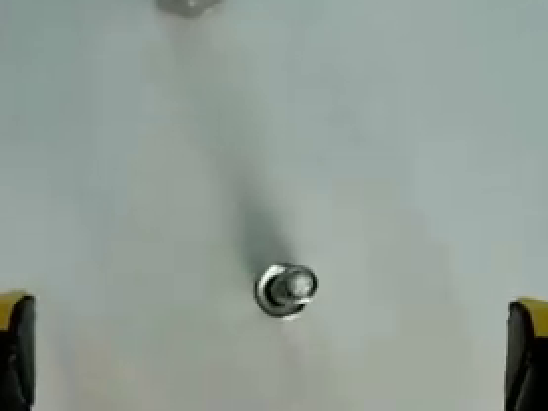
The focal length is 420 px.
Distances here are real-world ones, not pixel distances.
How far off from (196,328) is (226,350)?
0.54 inches

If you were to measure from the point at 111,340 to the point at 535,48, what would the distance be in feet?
0.839

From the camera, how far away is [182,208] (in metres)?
0.162

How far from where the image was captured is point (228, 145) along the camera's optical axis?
0.557 ft

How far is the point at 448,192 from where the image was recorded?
170mm

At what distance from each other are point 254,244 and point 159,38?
0.105 meters

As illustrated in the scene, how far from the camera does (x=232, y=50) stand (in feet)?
0.596

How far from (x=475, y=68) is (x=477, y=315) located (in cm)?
12.0

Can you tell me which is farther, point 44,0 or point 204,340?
point 44,0

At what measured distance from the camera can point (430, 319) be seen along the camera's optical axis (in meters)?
0.156

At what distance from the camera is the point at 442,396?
0.487 feet

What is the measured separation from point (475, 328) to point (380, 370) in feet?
0.143

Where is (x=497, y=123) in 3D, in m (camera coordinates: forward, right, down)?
(0.180, 0.108, -0.035)

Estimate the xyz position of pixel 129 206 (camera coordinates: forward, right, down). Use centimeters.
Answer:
(16.1, -5.7, 0.2)

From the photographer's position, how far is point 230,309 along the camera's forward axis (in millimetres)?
154

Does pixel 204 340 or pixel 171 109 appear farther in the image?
pixel 171 109

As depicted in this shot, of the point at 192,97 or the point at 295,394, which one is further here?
the point at 192,97

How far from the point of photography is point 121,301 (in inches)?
5.98

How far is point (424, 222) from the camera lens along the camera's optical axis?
6.54 inches

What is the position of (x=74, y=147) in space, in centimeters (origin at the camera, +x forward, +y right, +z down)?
(16.6, -8.6, -2.3)

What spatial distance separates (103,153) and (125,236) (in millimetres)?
37
